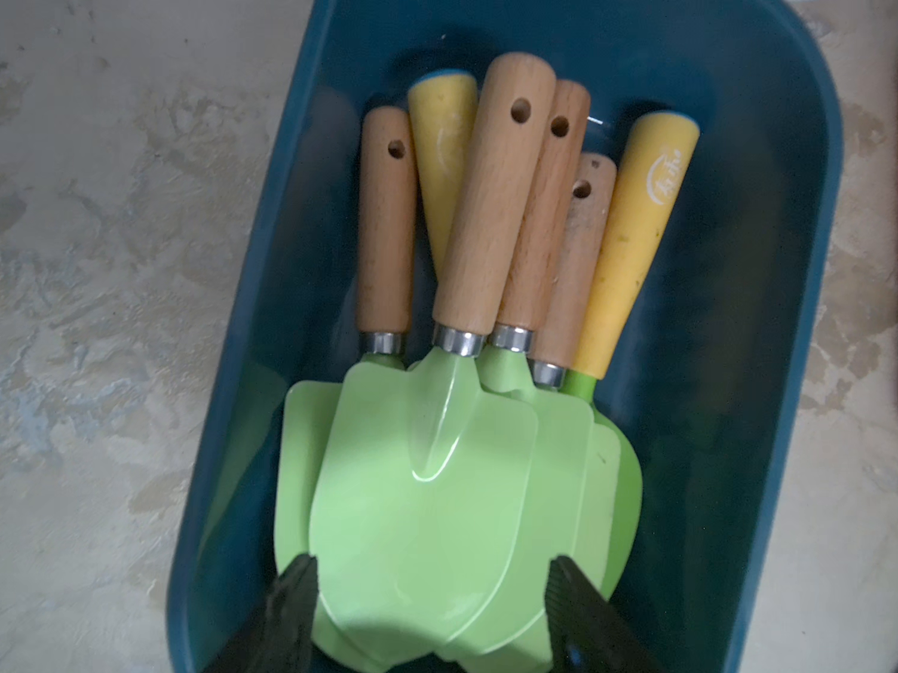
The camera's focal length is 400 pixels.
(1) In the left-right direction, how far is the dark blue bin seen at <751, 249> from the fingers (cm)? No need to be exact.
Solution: I need to move sideways to line up with the dark blue bin seen at <751, 249>, and the move is 11 cm to the right.
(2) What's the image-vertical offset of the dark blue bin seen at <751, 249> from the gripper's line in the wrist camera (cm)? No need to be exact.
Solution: In the wrist camera image, the vertical offset of the dark blue bin seen at <751, 249> from the gripper's pointing line is 5 cm up.
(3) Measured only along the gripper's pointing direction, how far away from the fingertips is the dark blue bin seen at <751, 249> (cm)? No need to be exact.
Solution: The approach depth from the fingertips to the dark blue bin seen at <751, 249> is about 8 cm.
